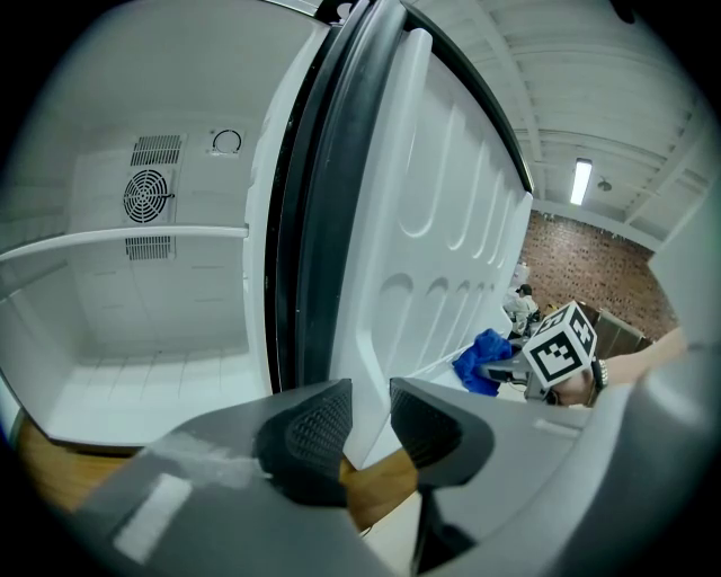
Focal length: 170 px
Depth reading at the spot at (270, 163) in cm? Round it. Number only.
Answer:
9
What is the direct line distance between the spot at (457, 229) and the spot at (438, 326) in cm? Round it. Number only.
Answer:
11
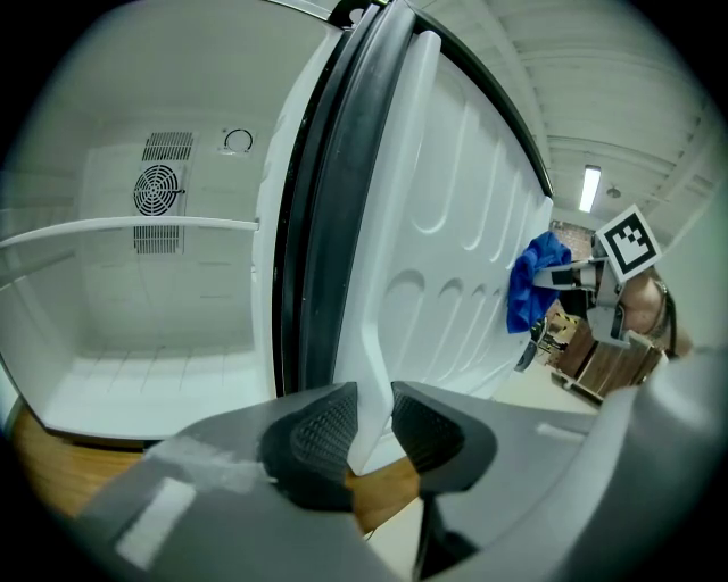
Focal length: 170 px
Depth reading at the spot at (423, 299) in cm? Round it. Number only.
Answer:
15
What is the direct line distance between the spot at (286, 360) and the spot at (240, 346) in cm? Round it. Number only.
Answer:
23
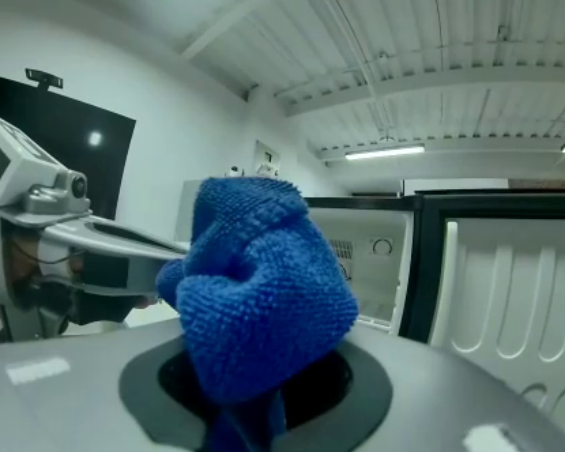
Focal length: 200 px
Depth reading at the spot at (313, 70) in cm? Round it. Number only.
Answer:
190
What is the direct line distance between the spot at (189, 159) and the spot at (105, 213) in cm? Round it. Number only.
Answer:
98
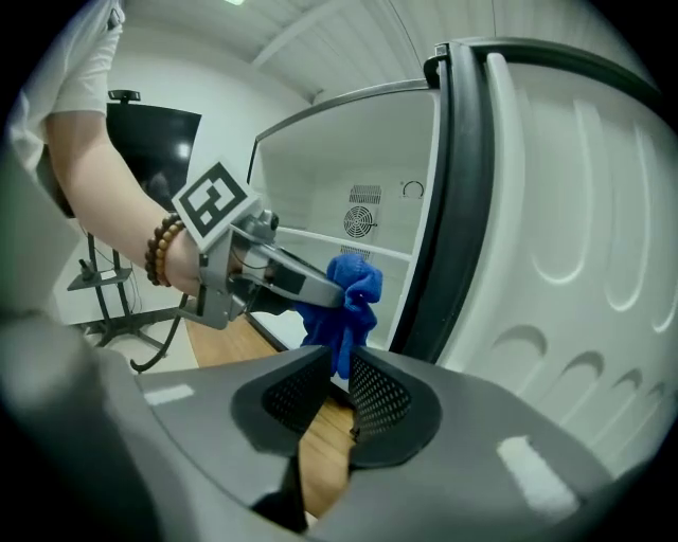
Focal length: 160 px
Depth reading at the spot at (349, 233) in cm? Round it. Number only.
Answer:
42
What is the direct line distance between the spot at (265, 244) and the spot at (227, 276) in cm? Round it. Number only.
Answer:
5
